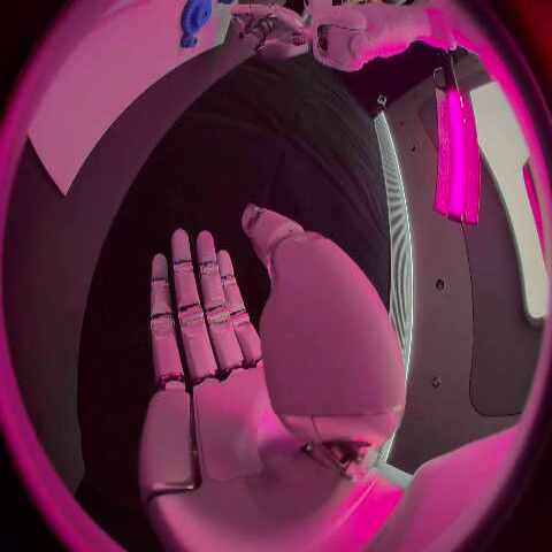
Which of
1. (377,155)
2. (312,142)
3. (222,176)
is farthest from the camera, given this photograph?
(377,155)

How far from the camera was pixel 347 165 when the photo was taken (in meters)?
1.096

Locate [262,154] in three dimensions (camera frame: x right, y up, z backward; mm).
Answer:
(-53, 523, -735)

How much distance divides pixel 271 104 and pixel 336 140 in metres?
0.616

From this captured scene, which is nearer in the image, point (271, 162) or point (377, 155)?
point (271, 162)

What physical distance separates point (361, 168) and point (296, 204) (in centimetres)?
98.9

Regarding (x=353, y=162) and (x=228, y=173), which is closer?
(x=228, y=173)

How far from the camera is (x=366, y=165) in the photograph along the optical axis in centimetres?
127.3

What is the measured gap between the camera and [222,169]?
627 millimetres

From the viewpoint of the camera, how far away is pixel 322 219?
0.871 metres

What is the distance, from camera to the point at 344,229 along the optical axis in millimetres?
955

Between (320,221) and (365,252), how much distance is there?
470mm

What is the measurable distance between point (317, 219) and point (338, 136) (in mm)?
863

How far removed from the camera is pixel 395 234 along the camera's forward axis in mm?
1248

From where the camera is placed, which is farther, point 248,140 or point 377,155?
point 377,155

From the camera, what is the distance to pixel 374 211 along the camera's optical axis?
1.197 meters

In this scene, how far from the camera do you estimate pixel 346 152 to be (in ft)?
3.694

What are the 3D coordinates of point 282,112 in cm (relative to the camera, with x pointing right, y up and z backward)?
(6.7, 91.1, -84.3)

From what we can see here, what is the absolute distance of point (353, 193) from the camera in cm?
107.0

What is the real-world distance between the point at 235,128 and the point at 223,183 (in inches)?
12.37

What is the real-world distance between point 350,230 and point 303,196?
0.417 metres

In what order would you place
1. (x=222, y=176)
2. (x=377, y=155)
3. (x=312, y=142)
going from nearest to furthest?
(x=222, y=176)
(x=312, y=142)
(x=377, y=155)

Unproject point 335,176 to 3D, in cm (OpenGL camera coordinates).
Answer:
(45.6, 58.3, -98.7)
